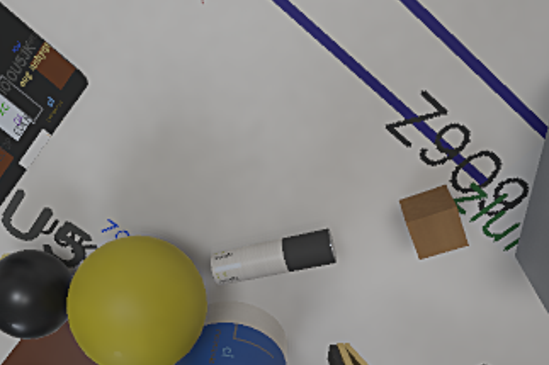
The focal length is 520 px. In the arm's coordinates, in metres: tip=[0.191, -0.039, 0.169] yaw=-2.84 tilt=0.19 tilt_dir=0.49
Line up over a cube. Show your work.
Cube: pixel (434, 223)
Spot straight below the gripper: (200, 214)
Error right in the image ≈ 0.087 m
Error up in the image ≈ 0.014 m
Image right, in the arm's axes = (cos(yaw), sin(yaw)) = (cos(-2.84), sin(-2.84)) = (-0.955, -0.297)
Image up, in the arm's axes = (-sin(yaw), cos(yaw)) = (0.297, -0.955)
Move = error right × image right + error up × image up = 0.087 × (-0.955, -0.297) + 0.014 × (0.297, -0.955) = (-0.079, -0.039) m
Goal = tip + move = (0.191, -0.039) + (-0.079, -0.039) = (0.112, -0.078) m
Distance to move = √((-0.079)² + (-0.039)²) = 0.088 m
Lined up before the move (within 0.02 m)? 0.088 ≥ 0.02, so no
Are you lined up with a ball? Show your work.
Ball: pixel (136, 304)
Spot straight below the gripper: (200, 214)
Error right in the image ≈ -0.015 m
Error up in the image ≈ -0.010 m
Image right, in the arm's axes = (cos(yaw), sin(yaw)) = (cos(-2.84), sin(-2.84)) = (-0.955, -0.297)
Image up, in the arm's axes = (-sin(yaw), cos(yaw)) = (0.297, -0.955)
Move = error right × image right + error up × image up = -0.015 × (-0.955, -0.297) + (-0.010) × (0.297, -0.955) = (0.011, 0.014) m
Goal = tip + move = (0.191, -0.039) + (0.011, 0.014) = (0.202, -0.025) m
Distance to move = √(0.011² + 0.014²) = 0.018 m
Lined up (within 0.02 m)? 0.018 < 0.02, so yes
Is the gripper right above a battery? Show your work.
Battery: pixel (274, 257)
Spot straight below the gripper: (200, 214)
Error right in the image ≈ 0.032 m
Error up in the image ≈ -0.010 m
Image right, in the arm's axes = (cos(yaw), sin(yaw)) = (cos(-2.84), sin(-2.84)) = (-0.955, -0.297)
Image up, in the arm's axes = (-sin(yaw), cos(yaw)) = (0.297, -0.955)
Move = error right × image right + error up × image up = 0.032 × (-0.955, -0.297) + (-0.010) × (0.297, -0.955) = (-0.034, 0.000) m
Goal = tip + move = (0.191, -0.039) + (-0.034, 0.000) = (0.157, -0.039) m
Distance to move = √((-0.034)² + 0.000²) = 0.034 m
Lined up (within 0.02 m)? 0.034 ≥ 0.02, so no
